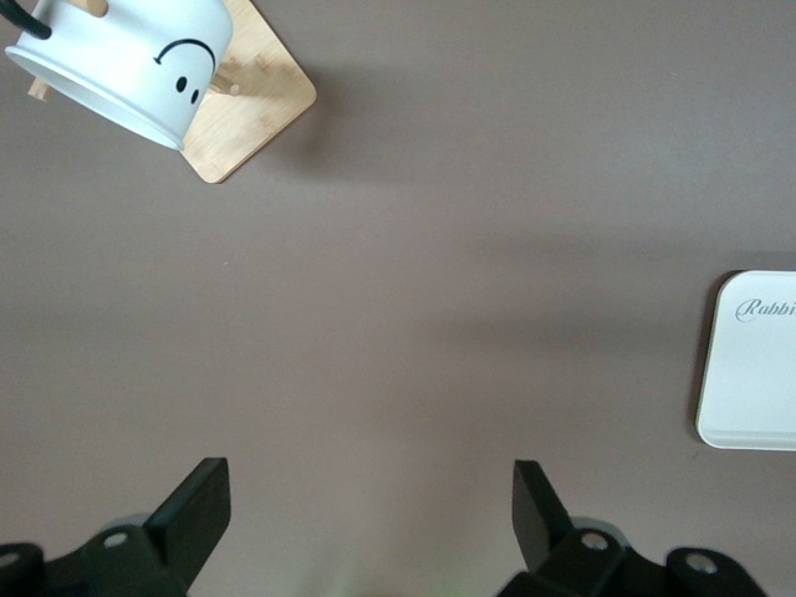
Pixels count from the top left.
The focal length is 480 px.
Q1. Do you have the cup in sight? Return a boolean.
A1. True

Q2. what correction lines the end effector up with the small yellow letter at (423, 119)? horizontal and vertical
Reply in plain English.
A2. There isn't a small yellow letter in this view.

